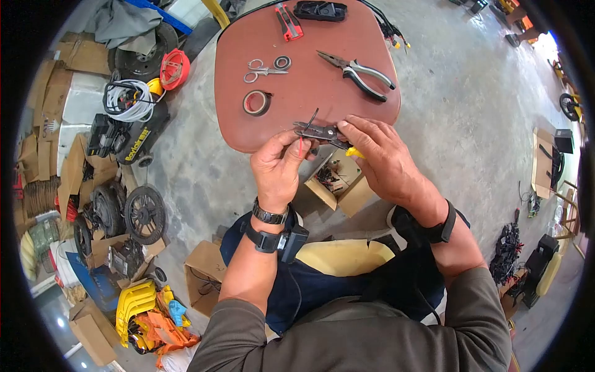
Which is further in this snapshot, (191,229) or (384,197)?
(191,229)

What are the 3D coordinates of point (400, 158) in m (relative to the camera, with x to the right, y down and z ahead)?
(0.128, -0.040, 0.224)

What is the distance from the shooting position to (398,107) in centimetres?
30.3

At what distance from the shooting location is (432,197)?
0.770ft

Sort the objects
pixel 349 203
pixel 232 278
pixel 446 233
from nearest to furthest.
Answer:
pixel 446 233, pixel 232 278, pixel 349 203

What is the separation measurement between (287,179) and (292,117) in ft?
0.45

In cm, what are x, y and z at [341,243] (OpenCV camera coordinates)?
(12.4, 17.3, 58.2)

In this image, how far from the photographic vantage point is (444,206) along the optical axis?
233mm

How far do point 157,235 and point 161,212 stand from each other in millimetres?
159

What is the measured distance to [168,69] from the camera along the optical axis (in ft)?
2.42

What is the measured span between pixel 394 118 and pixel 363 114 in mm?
62

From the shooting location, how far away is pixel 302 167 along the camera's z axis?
80.4 cm

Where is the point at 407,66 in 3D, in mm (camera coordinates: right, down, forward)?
(477, -556, 635)

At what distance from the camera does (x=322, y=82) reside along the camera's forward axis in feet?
1.02

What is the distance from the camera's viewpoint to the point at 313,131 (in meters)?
0.24

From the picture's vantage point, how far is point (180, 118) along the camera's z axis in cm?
87.9

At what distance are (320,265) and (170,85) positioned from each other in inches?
46.44

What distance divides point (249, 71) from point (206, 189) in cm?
74.4

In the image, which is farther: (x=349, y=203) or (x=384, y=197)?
(x=349, y=203)

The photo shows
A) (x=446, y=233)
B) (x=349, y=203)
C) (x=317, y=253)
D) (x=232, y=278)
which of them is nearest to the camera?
(x=446, y=233)

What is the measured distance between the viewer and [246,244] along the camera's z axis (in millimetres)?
308

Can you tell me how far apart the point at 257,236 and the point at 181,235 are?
101.4 centimetres

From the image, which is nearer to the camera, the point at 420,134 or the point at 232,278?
the point at 232,278
